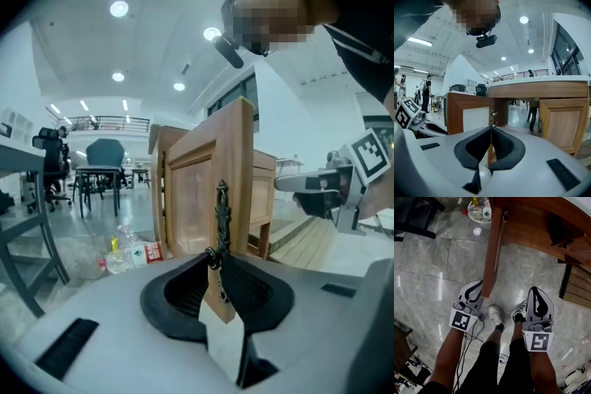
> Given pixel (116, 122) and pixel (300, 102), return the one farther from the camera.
I'd go with pixel (116, 122).
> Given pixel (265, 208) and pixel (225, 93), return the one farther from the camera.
I'd go with pixel (225, 93).
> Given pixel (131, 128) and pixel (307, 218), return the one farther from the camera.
I'd go with pixel (131, 128).
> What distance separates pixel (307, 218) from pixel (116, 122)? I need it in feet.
Best guess: 25.5 feet.
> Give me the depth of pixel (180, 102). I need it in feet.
About 18.1 feet.
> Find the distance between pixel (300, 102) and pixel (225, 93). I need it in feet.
Close to 12.5 feet.
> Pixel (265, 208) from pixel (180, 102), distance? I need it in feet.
Roughly 24.5 feet in a straight line.
